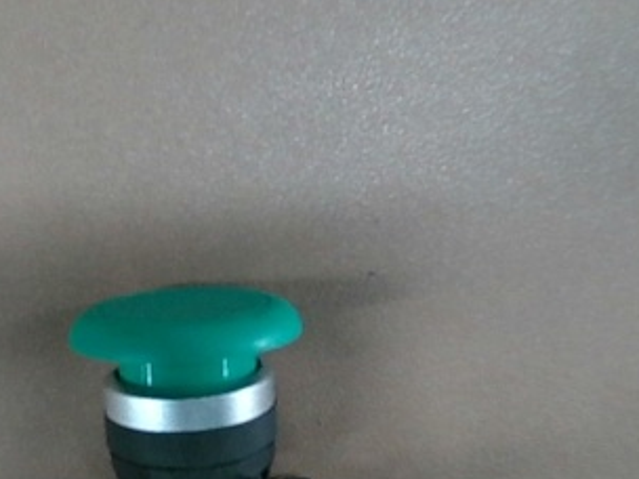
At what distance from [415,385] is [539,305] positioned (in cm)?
2.8

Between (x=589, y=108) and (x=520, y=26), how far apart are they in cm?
2.0

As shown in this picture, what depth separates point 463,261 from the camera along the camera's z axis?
0.511 feet

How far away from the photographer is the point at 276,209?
15.2 cm

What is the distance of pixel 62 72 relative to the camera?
0.483 ft

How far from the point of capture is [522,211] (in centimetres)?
15.6

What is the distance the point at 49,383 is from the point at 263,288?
45 millimetres

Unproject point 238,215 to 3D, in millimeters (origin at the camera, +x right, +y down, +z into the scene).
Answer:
(-15, -4, 152)

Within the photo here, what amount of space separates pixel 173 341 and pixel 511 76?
7.9cm

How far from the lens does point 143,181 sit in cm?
15.0

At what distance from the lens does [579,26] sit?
155 mm

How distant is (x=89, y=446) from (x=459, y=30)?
105 mm

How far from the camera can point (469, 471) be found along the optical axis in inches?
6.22

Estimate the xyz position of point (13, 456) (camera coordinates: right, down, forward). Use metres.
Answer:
(-0.059, 0.042, 0.150)

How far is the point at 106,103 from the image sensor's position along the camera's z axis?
0.486 feet

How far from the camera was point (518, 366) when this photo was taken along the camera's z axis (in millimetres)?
158

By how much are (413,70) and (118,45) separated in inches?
2.13

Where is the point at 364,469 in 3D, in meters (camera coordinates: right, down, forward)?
(0.009, 0.044, 0.156)
